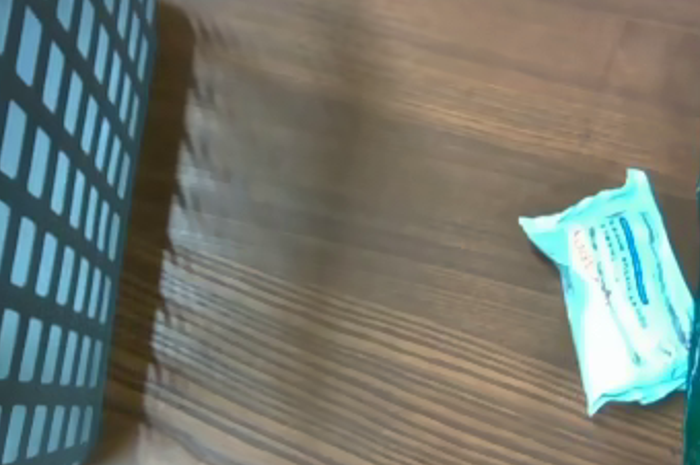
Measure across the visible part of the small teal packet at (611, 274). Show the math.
Actual size ≈ 11.7 cm
Endpoints: (584, 199), (657, 400)
Apparent size = √((657 − 584)² + (400 − 199)²) = 214 px
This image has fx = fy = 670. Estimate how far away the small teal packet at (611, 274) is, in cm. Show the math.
Depth = focal length × actual size / apparent size = 670 × 11.7 / 214 = 36.6 cm
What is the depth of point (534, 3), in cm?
42.8
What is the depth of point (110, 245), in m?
0.380
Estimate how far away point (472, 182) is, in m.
0.415
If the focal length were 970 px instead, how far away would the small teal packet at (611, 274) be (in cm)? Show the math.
Depth = focal length × actual size / apparent size = 970 × 11.7 / 214 = 53.0 cm
